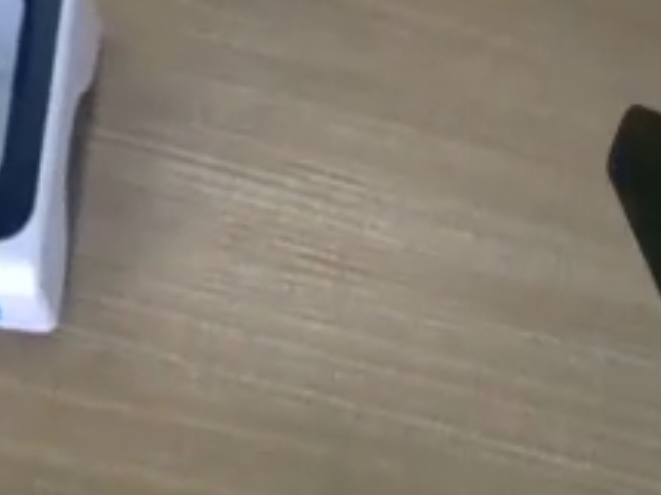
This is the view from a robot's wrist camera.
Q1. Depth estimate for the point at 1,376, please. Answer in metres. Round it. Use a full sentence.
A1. The point at 1,376 appears at a camera distance of 0.32m.

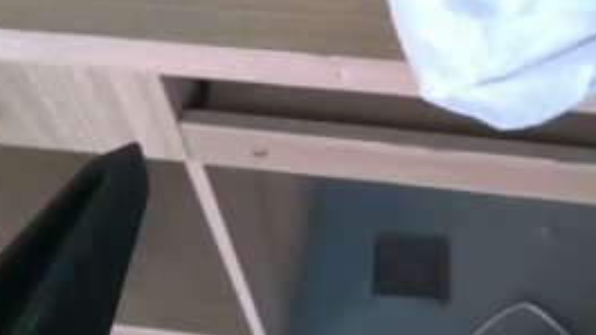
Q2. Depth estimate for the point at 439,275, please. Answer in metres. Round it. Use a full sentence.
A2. The point at 439,275 appears at a camera distance of 1.11m.

